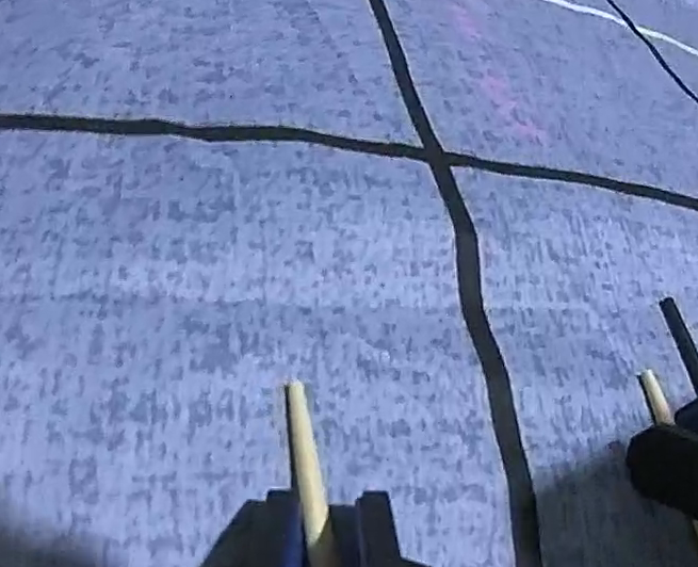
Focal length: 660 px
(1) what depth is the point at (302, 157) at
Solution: 18.2 centimeters
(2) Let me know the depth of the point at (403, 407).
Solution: 14.2 centimeters
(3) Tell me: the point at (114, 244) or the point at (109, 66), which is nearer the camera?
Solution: the point at (114, 244)
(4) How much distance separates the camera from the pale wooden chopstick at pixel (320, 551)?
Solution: 11.6 centimeters
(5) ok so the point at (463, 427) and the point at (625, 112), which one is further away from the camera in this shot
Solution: the point at (625, 112)
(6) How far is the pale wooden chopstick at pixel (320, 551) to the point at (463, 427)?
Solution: 4.5 centimeters
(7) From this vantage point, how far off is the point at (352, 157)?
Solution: 18.7 centimeters
